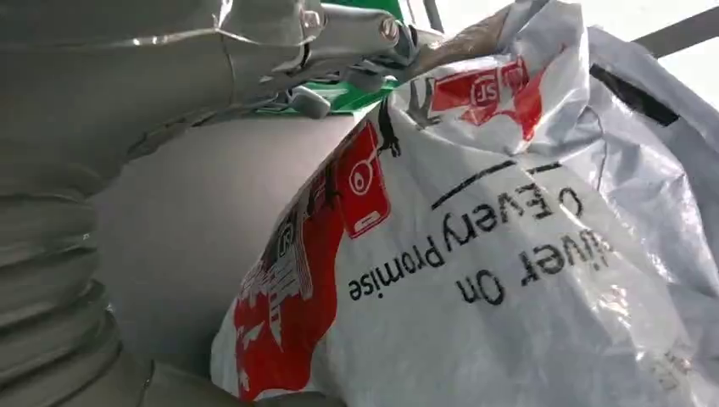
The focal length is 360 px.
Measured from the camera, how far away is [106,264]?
219mm

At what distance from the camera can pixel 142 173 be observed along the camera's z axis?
0.823ft

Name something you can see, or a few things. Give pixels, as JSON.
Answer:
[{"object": "parcel", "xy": [509, 255]}]

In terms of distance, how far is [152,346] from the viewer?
0.748 feet

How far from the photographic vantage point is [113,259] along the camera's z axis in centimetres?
22.3

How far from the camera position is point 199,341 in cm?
25.4
